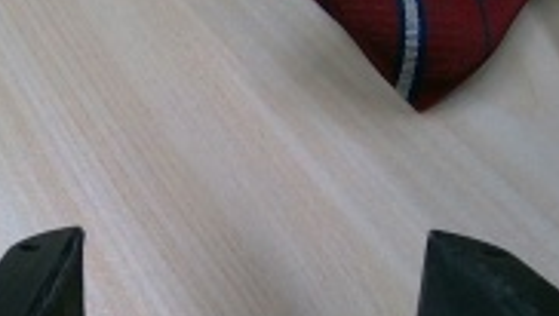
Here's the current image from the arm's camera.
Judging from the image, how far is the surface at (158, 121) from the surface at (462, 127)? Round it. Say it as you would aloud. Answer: three inches
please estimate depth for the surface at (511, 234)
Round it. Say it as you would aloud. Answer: six inches
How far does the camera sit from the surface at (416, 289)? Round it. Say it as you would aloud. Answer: six inches
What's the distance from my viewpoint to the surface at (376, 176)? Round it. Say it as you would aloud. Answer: six inches
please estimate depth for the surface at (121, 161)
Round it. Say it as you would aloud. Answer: seven inches
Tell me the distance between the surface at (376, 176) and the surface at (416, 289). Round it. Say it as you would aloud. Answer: one inch
